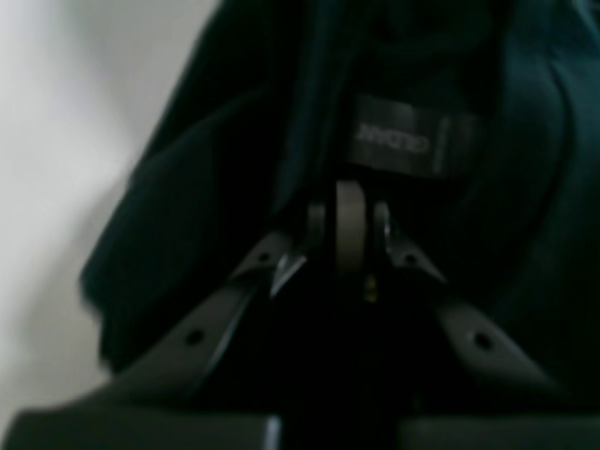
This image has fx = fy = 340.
point (357,137) z-depth (metres) = 0.134
distance from point (176,425) to point (363,143) (metres) = 0.115
point (176,425) camera distance (metres) = 0.043
Euclidean point (354,155)–point (47,425) (metres) = 0.116
